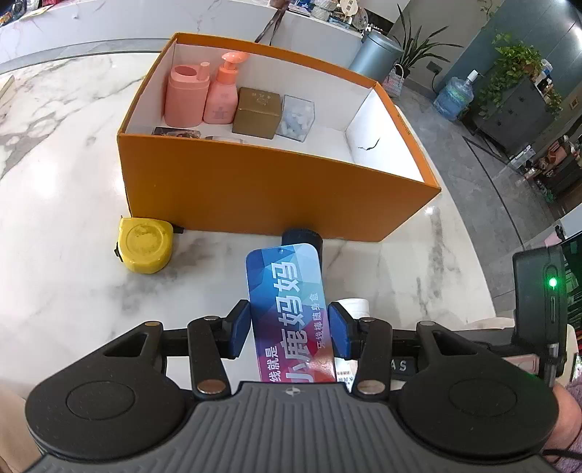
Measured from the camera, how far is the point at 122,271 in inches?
8.34

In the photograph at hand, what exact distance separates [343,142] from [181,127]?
0.808 ft

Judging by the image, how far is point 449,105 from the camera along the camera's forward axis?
1939 mm

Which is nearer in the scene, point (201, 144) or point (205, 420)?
point (205, 420)

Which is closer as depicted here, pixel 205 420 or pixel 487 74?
pixel 205 420

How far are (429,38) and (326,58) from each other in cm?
89.0

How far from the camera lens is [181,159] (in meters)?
0.170

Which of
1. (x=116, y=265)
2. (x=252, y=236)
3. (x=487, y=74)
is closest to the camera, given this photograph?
(x=116, y=265)

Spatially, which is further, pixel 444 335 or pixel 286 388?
pixel 444 335

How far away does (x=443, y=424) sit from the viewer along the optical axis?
42 millimetres

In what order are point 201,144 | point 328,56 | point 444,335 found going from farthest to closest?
1. point 328,56
2. point 201,144
3. point 444,335

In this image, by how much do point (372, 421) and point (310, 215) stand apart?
8.60 inches

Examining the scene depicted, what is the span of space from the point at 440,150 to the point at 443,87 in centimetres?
104.6

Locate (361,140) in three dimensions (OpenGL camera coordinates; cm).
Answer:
(10.4, 15.4, -37.8)

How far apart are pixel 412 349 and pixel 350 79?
36.8 centimetres

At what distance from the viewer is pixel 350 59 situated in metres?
1.490

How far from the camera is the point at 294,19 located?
1.192 m

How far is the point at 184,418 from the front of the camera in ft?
0.158

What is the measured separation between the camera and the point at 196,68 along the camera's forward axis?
27.1cm

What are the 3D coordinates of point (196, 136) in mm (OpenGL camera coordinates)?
(-108, 121, -279)

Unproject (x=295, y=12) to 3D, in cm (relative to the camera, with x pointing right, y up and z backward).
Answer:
(2.2, 137.8, -118.3)

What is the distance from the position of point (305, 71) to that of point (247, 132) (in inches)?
4.59

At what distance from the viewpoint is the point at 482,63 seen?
1616 mm
